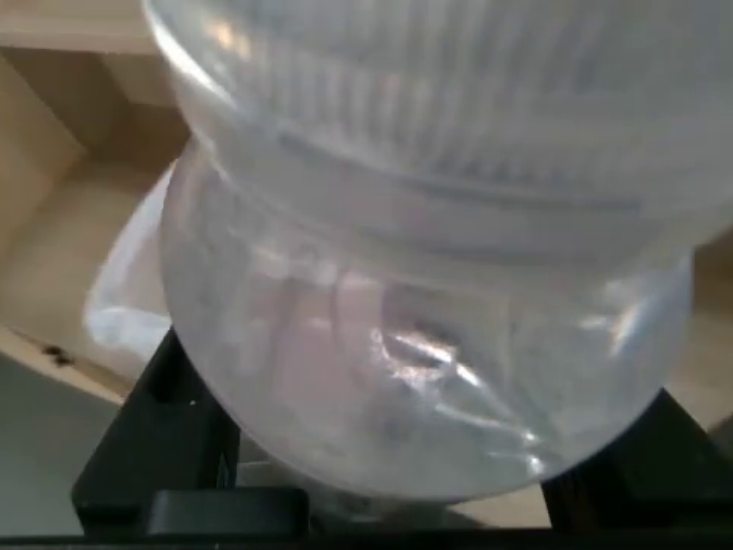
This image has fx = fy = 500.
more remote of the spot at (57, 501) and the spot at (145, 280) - The spot at (57, 501).
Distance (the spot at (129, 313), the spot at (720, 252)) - 65 cm.
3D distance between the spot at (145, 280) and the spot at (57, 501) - 89 cm.
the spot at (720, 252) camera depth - 56 cm.
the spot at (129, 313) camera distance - 56 cm.
